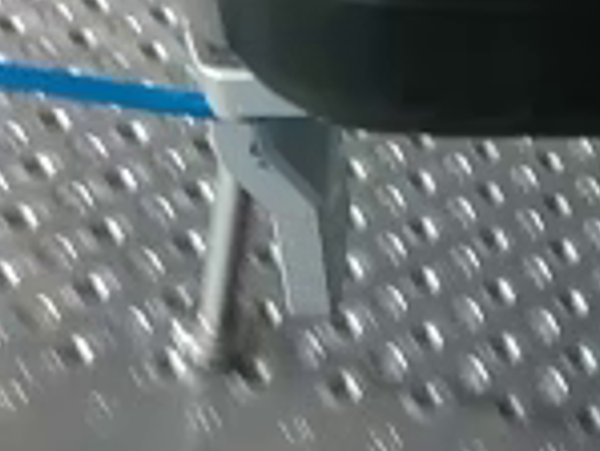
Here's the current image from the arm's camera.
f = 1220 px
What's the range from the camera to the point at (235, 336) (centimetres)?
28.4 cm.
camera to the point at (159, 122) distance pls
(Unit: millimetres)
346 mm.
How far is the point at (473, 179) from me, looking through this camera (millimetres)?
351 mm.
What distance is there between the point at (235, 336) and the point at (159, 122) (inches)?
3.4 in.
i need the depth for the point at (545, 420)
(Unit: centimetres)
28.4 cm.
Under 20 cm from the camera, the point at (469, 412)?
No.
